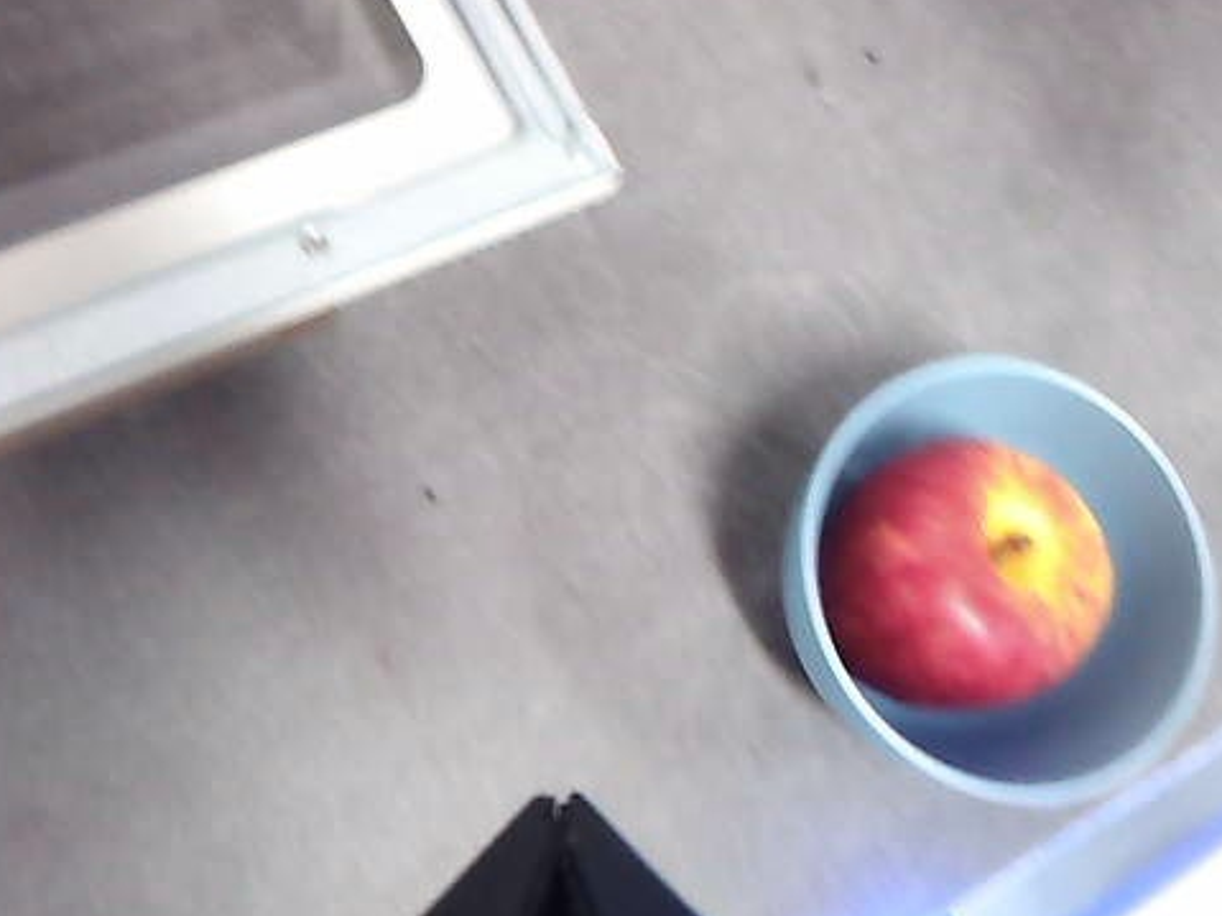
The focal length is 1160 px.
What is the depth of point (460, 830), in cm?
31.7
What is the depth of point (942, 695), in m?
0.311
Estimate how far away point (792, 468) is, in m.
0.361
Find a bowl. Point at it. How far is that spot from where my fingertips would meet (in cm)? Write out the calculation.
Where the fingertips would meet: pixel (556, 832), depth ≈ 13.3 cm
Bowl: pixel (1154, 646), depth ≈ 32.2 cm
Ahead = object depth − fingertip depth = 32.2 − 13.3 = 18.9 cm
Right of the fingertips ≈ 16.5 cm
Down from the fingertips ≈ -1.4 cm
Distance = √(ahead² + right² + down²) = √(18.9² + 16.5² + (-1.4)²) = 25.1 cm
